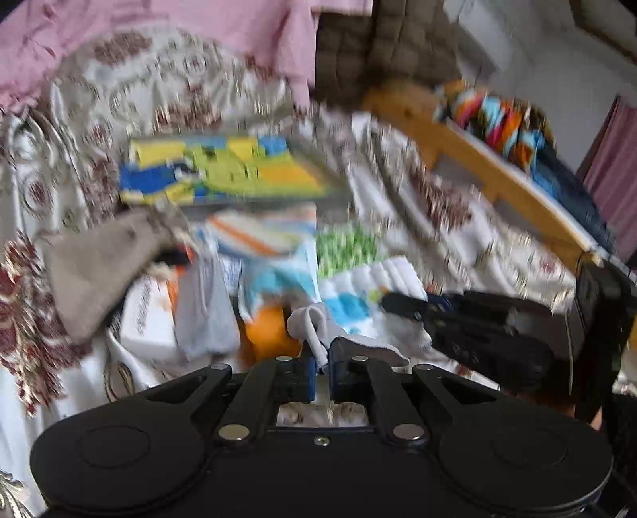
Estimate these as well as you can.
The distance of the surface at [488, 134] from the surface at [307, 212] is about 21 inches.
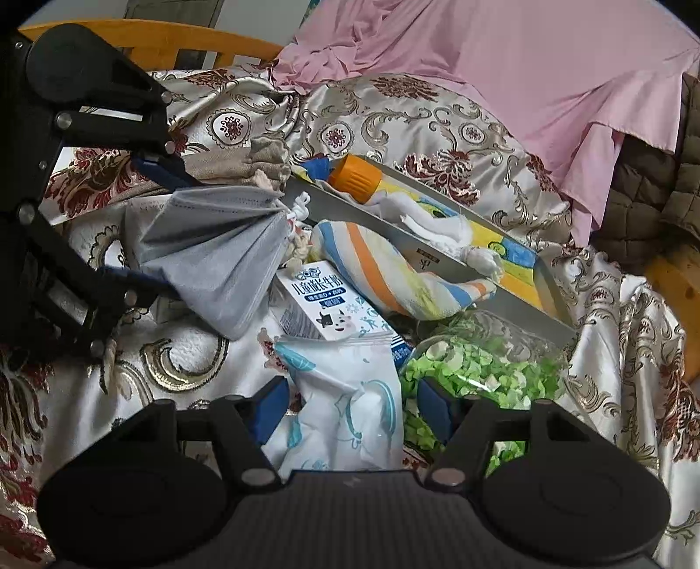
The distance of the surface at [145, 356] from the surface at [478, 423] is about 6 inches.
